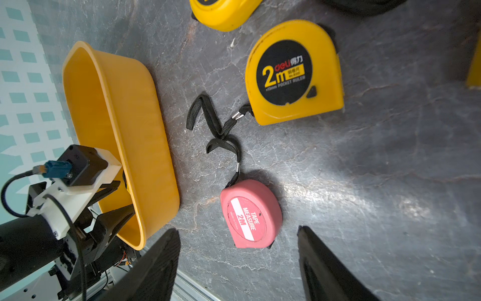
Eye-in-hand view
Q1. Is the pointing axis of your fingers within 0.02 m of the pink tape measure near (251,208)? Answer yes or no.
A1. No

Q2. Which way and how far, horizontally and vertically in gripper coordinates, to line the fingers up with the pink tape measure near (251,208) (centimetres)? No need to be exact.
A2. Right: 1 cm and down: 3 cm

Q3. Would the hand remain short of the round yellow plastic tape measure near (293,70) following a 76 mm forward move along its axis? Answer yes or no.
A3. No

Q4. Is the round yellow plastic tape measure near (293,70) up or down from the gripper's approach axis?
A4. Up

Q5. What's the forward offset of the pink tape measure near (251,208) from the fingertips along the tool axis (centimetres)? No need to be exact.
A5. 5 cm

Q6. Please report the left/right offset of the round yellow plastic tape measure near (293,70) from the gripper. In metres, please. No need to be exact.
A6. Right: 0.03 m

